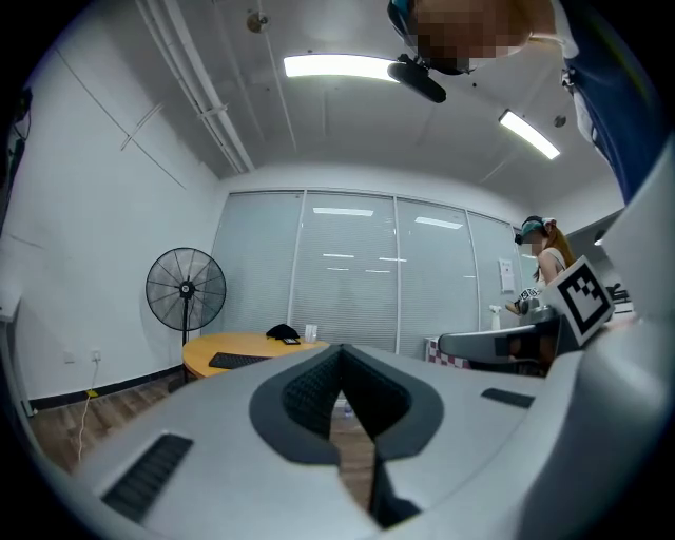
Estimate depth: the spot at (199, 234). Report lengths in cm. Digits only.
108.2
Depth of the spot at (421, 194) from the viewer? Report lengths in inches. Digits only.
46.1
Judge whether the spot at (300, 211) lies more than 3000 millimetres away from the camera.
no
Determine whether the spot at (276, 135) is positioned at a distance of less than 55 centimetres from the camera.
no
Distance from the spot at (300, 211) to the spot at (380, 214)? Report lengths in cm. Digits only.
60.2
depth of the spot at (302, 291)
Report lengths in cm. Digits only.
105.2
